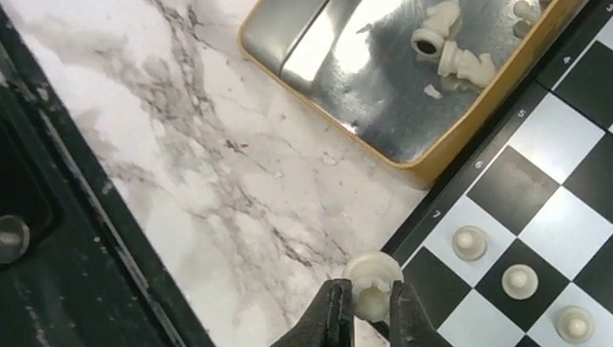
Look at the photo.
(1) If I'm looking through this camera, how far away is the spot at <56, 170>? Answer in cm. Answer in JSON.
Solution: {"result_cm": 37.0}
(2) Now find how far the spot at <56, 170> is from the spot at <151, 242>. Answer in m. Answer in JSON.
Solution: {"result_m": 0.084}
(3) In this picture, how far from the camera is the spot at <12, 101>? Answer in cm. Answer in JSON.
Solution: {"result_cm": 39.4}
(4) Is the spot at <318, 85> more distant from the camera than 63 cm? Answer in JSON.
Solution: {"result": false}
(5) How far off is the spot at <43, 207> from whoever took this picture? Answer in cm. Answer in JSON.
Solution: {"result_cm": 36.3}
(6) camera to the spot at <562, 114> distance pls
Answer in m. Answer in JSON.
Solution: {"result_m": 0.245}
